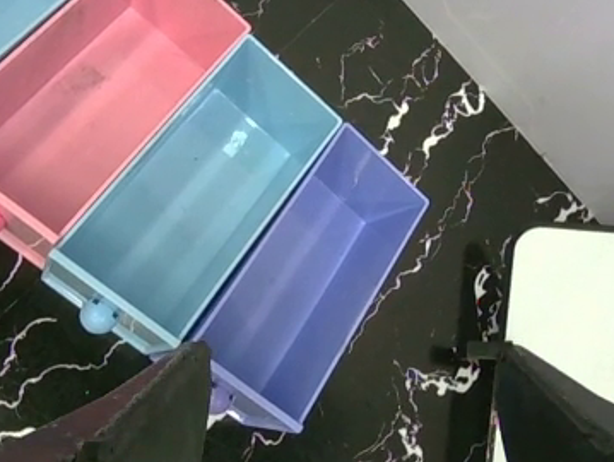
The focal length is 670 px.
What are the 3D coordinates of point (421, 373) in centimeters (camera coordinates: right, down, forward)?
(8.3, 10.3, 47.2)

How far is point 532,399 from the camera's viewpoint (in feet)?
0.376

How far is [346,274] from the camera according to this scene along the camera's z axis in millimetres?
441

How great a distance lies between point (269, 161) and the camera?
45.5cm

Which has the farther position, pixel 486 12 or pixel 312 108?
pixel 486 12

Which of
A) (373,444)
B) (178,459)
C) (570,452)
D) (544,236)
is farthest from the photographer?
(544,236)

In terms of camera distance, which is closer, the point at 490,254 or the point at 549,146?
the point at 490,254

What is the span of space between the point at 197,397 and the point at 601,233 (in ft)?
1.373

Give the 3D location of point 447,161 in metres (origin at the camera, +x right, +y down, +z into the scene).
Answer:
(0.111, -0.054, 0.525)

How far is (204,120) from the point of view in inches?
17.43

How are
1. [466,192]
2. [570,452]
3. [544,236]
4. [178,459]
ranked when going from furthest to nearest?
1. [466,192]
2. [544,236]
3. [178,459]
4. [570,452]

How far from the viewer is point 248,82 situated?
0.426 m

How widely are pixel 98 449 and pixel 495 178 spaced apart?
492 mm

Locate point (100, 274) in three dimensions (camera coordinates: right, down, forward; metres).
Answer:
(-0.119, 0.026, 0.395)

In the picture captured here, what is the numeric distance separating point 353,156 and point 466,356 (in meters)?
0.165

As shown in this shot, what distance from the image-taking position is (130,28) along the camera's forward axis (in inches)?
17.21

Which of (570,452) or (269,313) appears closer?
(570,452)

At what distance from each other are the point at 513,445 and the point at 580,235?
395 mm

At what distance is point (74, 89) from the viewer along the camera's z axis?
0.414 meters

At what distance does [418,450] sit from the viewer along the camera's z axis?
0.456 m

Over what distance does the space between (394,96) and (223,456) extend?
290 mm

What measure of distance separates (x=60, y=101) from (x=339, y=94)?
0.629ft

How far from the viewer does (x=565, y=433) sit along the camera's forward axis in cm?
9.5
